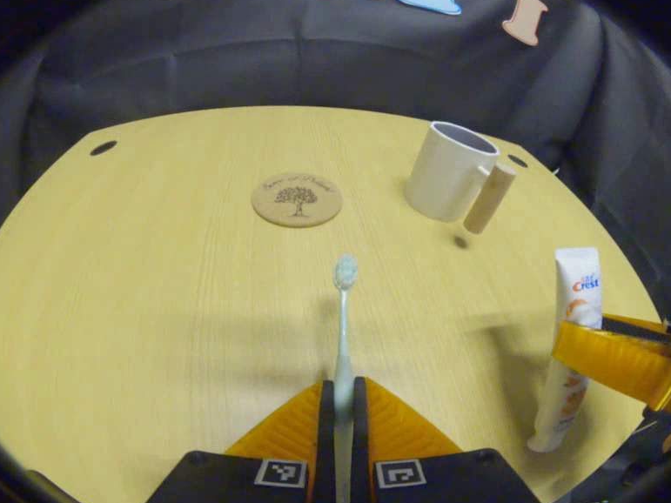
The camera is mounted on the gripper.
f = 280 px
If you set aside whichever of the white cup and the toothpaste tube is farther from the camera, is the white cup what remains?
No.
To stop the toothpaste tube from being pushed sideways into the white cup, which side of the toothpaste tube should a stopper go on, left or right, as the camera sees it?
Left.
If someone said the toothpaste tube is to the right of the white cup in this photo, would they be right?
Yes.
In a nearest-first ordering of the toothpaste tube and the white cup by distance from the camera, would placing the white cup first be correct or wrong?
Wrong.
